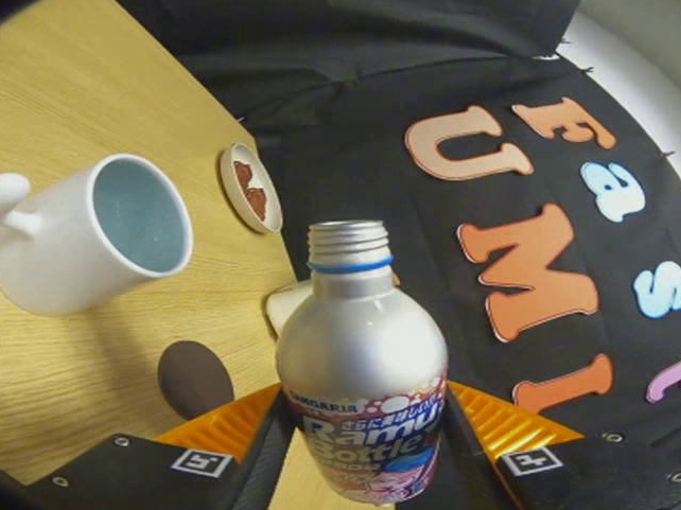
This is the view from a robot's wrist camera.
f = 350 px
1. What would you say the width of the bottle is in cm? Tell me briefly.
About 5.9 cm across.
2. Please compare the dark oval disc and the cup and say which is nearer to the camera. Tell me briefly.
The cup is in front.
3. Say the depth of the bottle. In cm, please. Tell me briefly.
I'd estimate 10.2 cm.
